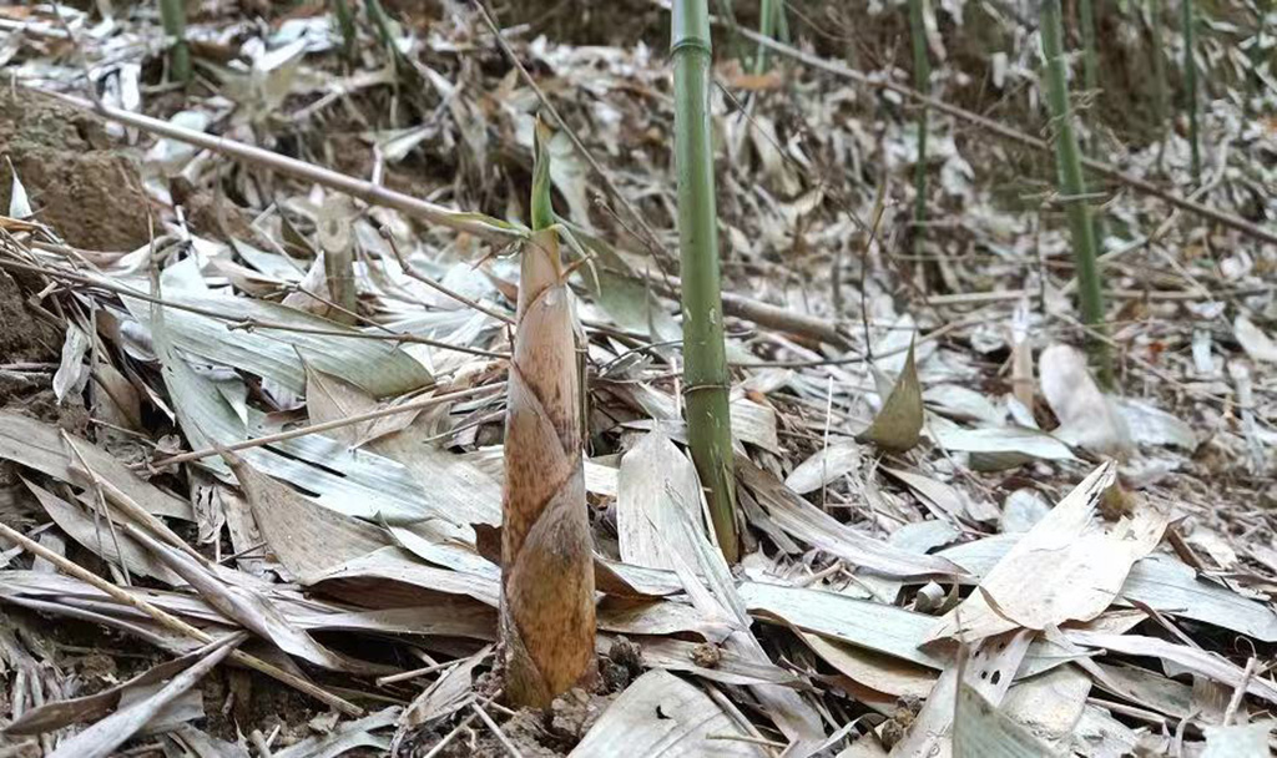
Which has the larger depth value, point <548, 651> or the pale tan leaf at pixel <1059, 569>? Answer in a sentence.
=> Of point <548, 651> and the pale tan leaf at pixel <1059, 569>, the camera is farther from the pale tan leaf at pixel <1059, 569>.
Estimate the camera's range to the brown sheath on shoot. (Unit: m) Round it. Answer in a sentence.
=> The estimated depth of the brown sheath on shoot from the camera is 0.55 m.
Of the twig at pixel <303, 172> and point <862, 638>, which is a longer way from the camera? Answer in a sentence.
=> In terms of distance to the camera, between the twig at pixel <303, 172> and point <862, 638> the larger belongs to the twig at pixel <303, 172>.
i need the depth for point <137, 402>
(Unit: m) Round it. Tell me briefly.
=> Point <137, 402> sits 0.76 m from the camera.
